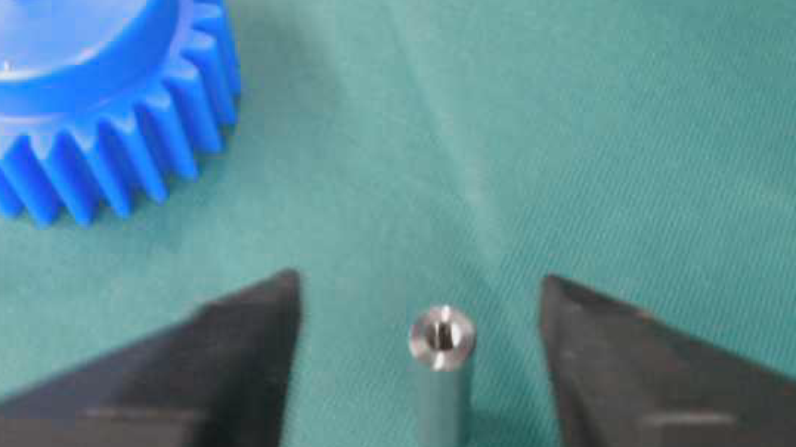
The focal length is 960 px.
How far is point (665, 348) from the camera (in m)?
0.12
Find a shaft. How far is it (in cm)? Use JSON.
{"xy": [440, 379], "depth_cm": 17.2}
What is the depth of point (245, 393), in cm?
12.2
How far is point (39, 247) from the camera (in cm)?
22.9
